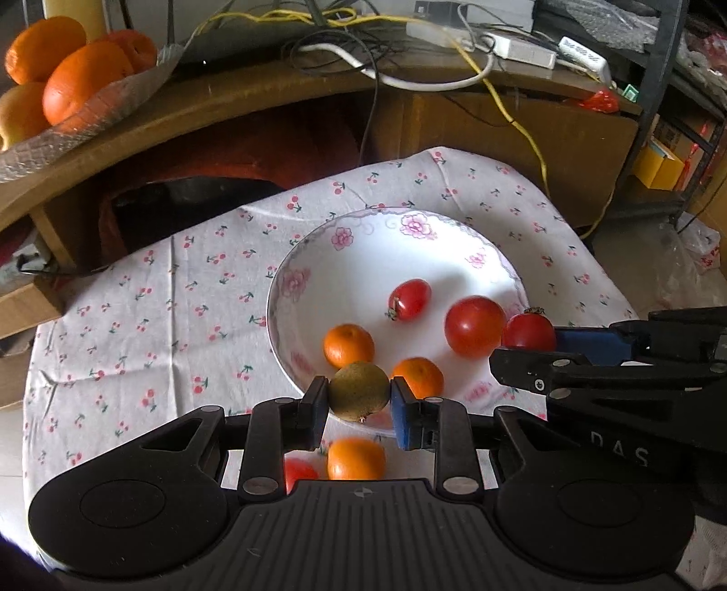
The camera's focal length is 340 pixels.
Give the depth of point column 137, row 433 relative to the camera.
[A] 28 mm [B] 199 mm [C] 54 mm [D] 104 mm
[B]
the depth at point column 523, row 85?
[A] 454 mm [B] 309 mm
[B]
How much distance separates the camera from point column 201, row 69?
[A] 278 mm [B] 59 mm [C] 27 mm [D] 128 mm
[A]
Along the viewing direction, how far away is point column 457, row 202?
[A] 471 mm [B] 328 mm
[B]
how far away is point column 180, row 175 from the camera in this shot
[A] 308 mm [B] 144 mm [C] 1421 mm [D] 662 mm
[A]
What distance is point column 639, row 213 from the camera at?
[A] 352 mm [B] 651 mm
[B]
I'd like the distance from the camera to point column 475, row 480.
[A] 61 mm [B] 105 mm
[A]
